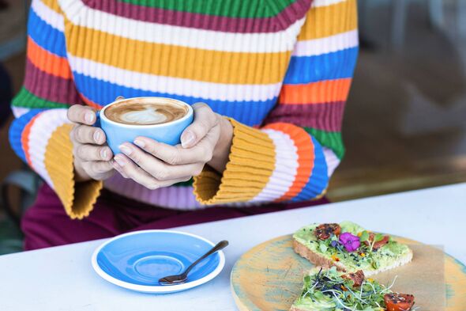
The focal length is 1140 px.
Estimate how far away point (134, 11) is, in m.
1.562
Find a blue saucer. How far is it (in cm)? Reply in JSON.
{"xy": [155, 260], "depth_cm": 128.7}
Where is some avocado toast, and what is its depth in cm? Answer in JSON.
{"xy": [350, 248], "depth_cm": 128.3}
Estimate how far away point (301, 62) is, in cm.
160.4
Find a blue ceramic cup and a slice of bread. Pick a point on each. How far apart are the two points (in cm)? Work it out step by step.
Blue ceramic cup: at (144, 130), depth ≈ 120.5 cm
Slice of bread: at (342, 264), depth ≈ 126.0 cm
Gap across the image ≈ 26.0 cm
Depth gap = 126.0 − 120.5 = 5.5 cm
Distance = √(gap across the image² + depth gap²) = √(26.0² + 5.5²) = 26.6 cm
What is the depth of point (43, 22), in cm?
161.8
